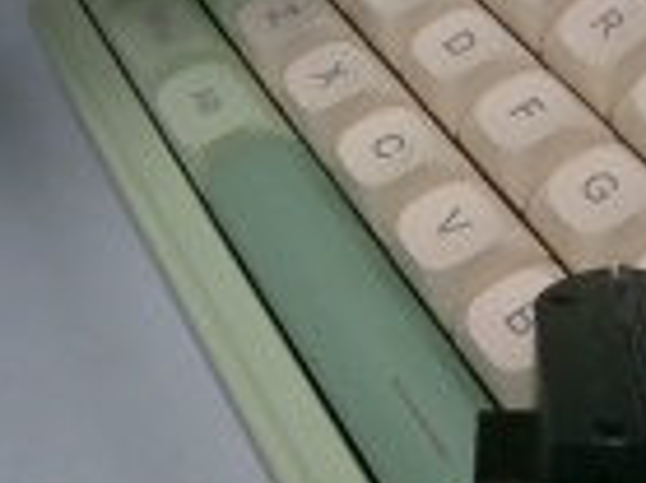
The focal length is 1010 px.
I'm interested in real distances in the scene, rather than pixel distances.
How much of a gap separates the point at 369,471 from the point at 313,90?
64mm

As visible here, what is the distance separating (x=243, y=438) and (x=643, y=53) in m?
0.088

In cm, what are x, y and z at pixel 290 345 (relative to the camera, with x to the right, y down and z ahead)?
(-0.4, 1.5, 14.7)

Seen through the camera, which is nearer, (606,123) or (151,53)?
(606,123)

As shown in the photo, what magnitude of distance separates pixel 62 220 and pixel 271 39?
6.3 cm

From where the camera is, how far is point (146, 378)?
183 mm

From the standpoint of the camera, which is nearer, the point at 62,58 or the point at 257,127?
the point at 257,127

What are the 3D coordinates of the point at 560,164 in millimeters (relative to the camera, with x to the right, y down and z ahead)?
(33, -11, 139)

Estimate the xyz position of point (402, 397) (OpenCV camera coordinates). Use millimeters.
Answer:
(10, 20, 129)

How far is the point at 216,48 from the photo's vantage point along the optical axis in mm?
182

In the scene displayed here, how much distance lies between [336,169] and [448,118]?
0.019 metres

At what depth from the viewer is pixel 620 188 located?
0.132 meters

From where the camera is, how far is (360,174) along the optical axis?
0.151 meters

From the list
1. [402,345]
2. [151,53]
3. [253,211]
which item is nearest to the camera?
[402,345]

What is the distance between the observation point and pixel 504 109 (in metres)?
0.148

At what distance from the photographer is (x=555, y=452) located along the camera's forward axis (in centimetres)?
7.2

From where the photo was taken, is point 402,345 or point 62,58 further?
point 62,58

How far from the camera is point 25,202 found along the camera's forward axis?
21.9cm

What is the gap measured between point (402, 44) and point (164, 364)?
6.8 cm

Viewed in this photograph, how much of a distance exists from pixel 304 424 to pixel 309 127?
49 mm

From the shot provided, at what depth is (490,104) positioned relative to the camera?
149 mm

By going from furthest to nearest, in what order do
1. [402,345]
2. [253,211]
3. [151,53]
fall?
[151,53] > [253,211] > [402,345]

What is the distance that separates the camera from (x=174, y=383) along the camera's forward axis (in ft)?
0.589
